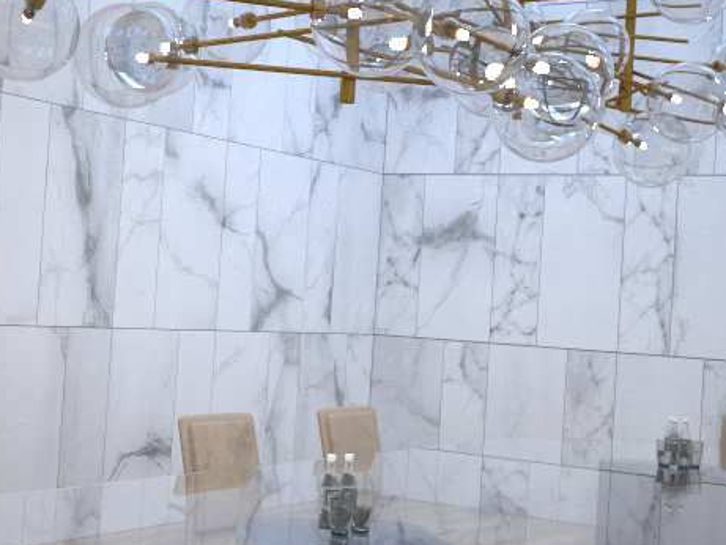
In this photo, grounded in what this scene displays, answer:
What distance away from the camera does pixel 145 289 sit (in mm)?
8544

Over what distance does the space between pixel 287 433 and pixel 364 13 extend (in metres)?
7.04

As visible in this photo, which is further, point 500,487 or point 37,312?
point 37,312

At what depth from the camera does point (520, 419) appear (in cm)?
1016

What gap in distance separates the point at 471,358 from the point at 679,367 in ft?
5.23

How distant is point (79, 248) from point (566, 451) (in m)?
3.08

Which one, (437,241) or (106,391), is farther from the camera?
(437,241)

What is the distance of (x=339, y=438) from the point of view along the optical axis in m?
6.43

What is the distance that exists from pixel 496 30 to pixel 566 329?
6.90m

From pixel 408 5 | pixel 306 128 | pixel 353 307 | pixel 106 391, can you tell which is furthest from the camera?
pixel 353 307

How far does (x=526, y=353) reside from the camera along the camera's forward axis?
1016 cm

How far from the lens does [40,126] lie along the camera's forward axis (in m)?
7.73

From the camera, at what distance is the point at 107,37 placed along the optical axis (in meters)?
3.62

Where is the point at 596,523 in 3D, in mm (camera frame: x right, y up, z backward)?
(738, -795, -4431)

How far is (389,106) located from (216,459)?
5.68 metres

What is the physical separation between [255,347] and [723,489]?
4.53 m

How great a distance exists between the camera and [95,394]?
8203 mm

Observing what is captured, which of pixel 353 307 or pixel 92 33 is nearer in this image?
pixel 92 33

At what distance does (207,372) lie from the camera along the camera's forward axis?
9092 millimetres

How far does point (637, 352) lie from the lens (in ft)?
31.9

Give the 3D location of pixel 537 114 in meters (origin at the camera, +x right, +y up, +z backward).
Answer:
(0.43, 0.39, -3.45)

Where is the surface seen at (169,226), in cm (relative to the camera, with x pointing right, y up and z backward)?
(-121, 29, -871)

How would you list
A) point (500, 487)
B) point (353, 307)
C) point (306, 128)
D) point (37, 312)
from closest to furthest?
point (500, 487) < point (37, 312) < point (306, 128) < point (353, 307)
